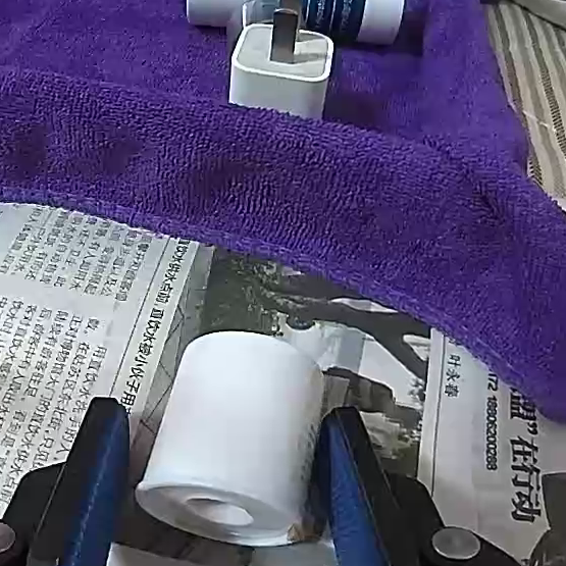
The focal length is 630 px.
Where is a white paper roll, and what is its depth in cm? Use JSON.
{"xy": [230, 460], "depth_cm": 9.8}
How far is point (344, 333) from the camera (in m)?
0.14
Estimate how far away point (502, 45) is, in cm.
24.0
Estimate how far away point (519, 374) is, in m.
0.13
